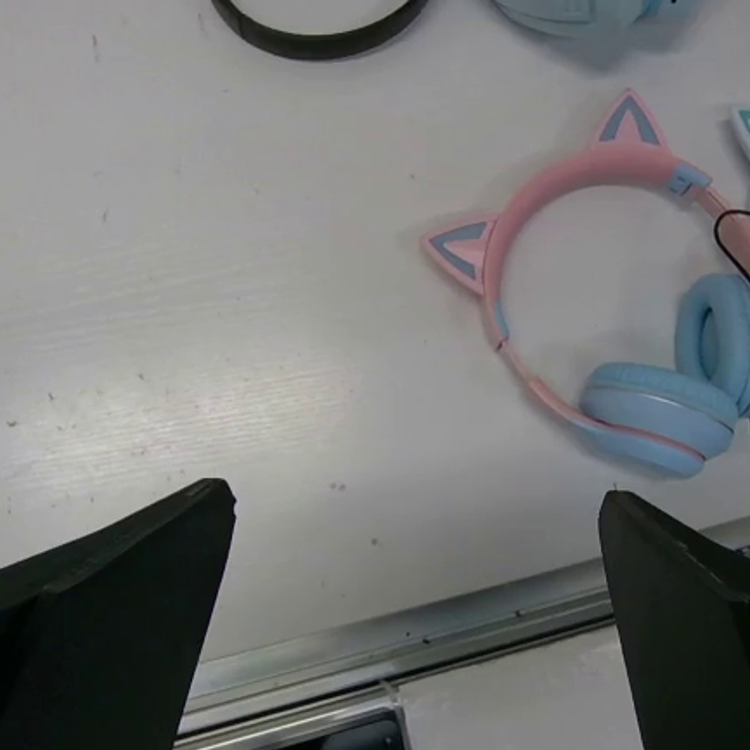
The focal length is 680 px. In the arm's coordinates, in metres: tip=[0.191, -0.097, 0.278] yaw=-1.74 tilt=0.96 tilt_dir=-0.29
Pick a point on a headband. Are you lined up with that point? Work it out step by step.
Headband: at (298, 47)
Where the gripper would land if it went straight down: (355, 475)
Gap right in the picture ~ -0.040 m
Gap up in the picture ~ 0.259 m
Picture right, in the arm's axes = (cos(yaw), sin(yaw)) = (cos(-1.74), sin(-1.74)) = (-0.168, -0.986)
Picture up, in the arm's axes = (-sin(yaw), cos(yaw)) = (0.986, -0.168)
Move = gap right * picture right + gap up * picture up = -0.040 * (-0.168, -0.986) + 0.259 * (0.986, -0.168) = (0.262, -0.004) m
New position = tip + move = (0.191, -0.097) + (0.262, -0.004) = (0.453, -0.101) m
Distance to move = sqrt(0.262**2 + (-0.004)**2) = 0.262 m
Lined up (within 0.02 m)? 0.262 >= 0.02, so no
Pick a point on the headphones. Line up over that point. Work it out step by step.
Headphones: at (669, 420)
Where the gripper would land if it went straight down: (355, 475)
Gap right in the picture ~ 0.166 m
Gap up in the picture ~ 0.033 m
Picture right, in the arm's axes = (cos(yaw), sin(yaw)) = (cos(-1.74), sin(-1.74)) = (-0.168, -0.986)
Picture up, in the arm's axes = (-sin(yaw), cos(yaw)) = (0.986, -0.168)
Move = gap right * picture right + gap up * picture up = 0.166 * (-0.168, -0.986) + 0.033 * (0.986, -0.168) = (0.005, -0.169) m
New position = tip + move = (0.191, -0.097) + (0.005, -0.169) = (0.196, -0.266) m
Distance to move = sqrt(0.005**2 + (-0.169)**2) = 0.169 m
Lined up already (within 0.02 m)? 0.169 >= 0.02, so no
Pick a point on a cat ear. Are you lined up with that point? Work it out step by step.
Cat ear: at (458, 246)
Where the gripper would land if it went straight down: (355, 475)
Gap right in the picture ~ 0.057 m
Gap up in the picture ~ 0.139 m
Picture right, in the arm's axes = (cos(yaw), sin(yaw)) = (cos(-1.74), sin(-1.74)) = (-0.168, -0.986)
Picture up, in the arm's axes = (-sin(yaw), cos(yaw)) = (0.986, -0.168)
Move = gap right * picture right + gap up * picture up = 0.057 * (-0.168, -0.986) + 0.139 * (0.986, -0.168) = (0.127, -0.080) m
New position = tip + move = (0.191, -0.097) + (0.127, -0.080) = (0.318, -0.177) m
Distance to move = sqrt(0.127**2 + (-0.080)**2) = 0.150 m
Lined up (within 0.02 m)? 0.150 >= 0.02, so no
